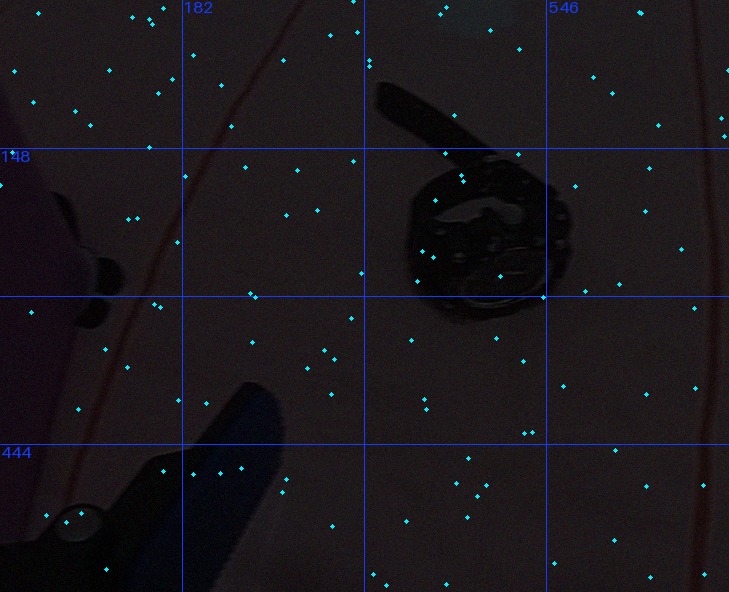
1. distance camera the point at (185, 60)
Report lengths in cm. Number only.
36.3
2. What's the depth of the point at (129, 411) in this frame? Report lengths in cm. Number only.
26.7
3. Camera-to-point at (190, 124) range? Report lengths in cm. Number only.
33.9
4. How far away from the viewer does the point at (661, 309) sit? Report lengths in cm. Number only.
26.3
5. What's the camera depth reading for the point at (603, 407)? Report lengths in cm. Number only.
24.7
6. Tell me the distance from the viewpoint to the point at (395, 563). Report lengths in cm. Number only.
23.0
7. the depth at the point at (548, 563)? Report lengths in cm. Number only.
22.3
